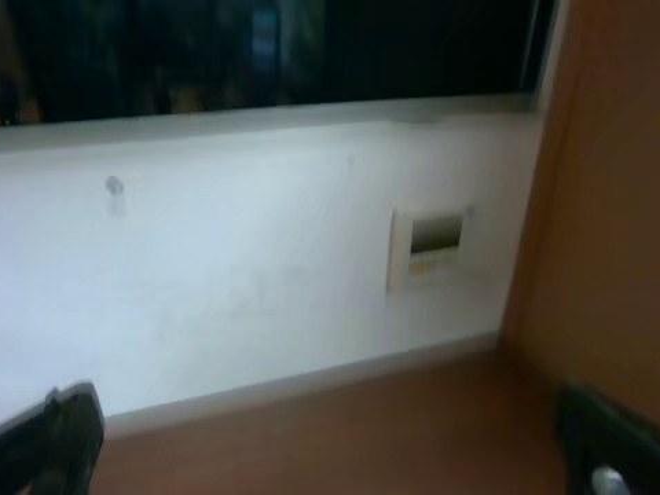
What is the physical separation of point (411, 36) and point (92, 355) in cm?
57.4

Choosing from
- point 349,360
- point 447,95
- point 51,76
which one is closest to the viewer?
point 51,76

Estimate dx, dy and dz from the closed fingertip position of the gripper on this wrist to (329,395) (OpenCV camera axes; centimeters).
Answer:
(0.2, 18.5, 56.7)

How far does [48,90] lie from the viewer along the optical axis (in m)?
0.45

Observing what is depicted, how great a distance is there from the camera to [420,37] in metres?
0.56

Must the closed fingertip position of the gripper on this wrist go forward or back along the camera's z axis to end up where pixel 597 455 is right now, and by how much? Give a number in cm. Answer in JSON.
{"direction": "back", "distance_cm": 1.8}

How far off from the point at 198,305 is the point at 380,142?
12.42 inches

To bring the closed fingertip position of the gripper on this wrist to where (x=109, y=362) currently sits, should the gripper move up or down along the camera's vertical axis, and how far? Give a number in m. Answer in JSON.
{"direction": "down", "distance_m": 0.117}

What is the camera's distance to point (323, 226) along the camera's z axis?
23.18 inches

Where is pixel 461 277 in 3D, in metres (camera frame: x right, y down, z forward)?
(0.206, 0.046, 0.708)

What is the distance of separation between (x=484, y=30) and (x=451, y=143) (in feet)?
0.50

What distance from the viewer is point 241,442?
0.58 metres

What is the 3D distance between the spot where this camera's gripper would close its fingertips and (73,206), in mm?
480

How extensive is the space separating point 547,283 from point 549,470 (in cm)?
26.4

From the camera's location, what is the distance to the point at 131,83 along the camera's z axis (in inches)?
18.74

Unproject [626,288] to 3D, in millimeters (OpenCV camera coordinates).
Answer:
(368, 50, 561)

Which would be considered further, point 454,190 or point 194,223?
point 454,190

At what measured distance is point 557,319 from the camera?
2.225 ft

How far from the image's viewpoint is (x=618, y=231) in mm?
562

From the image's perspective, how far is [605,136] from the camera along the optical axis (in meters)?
0.56

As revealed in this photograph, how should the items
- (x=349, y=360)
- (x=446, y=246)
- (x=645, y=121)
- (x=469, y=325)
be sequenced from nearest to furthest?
1. (x=645, y=121)
2. (x=446, y=246)
3. (x=349, y=360)
4. (x=469, y=325)

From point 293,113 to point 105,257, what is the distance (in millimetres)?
281

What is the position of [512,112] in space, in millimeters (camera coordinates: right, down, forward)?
(248, -185, 613)

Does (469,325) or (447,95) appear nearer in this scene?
(447,95)

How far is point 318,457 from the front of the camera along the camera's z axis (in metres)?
0.57

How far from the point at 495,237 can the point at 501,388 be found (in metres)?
0.23
